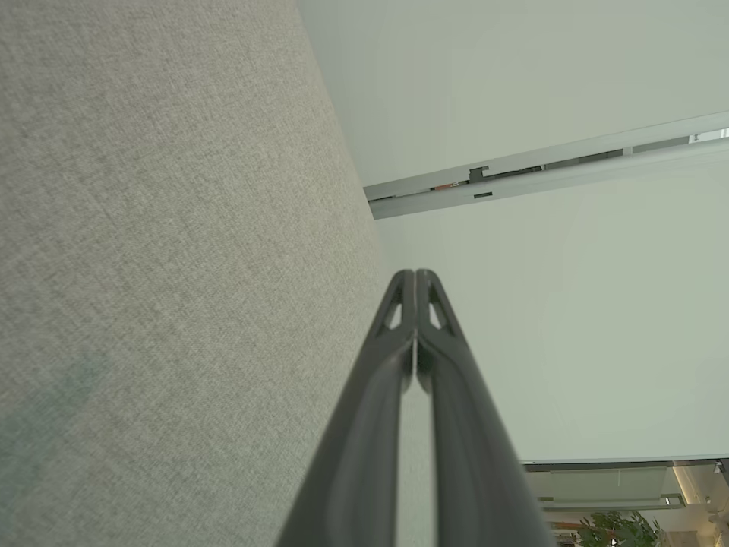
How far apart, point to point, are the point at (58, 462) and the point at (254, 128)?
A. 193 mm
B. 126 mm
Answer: A
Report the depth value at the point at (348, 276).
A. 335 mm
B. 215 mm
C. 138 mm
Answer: A
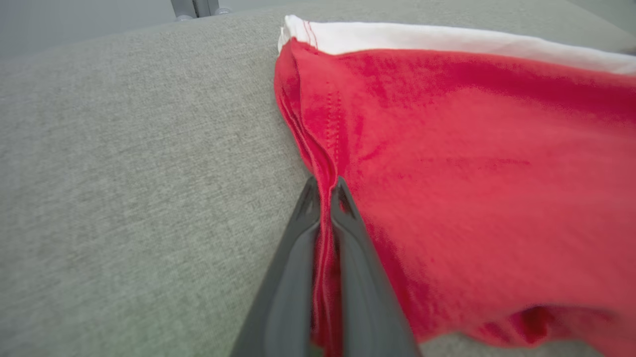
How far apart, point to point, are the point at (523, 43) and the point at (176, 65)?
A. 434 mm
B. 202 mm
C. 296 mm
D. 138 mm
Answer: B
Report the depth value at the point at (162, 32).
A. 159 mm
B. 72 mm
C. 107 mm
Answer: A
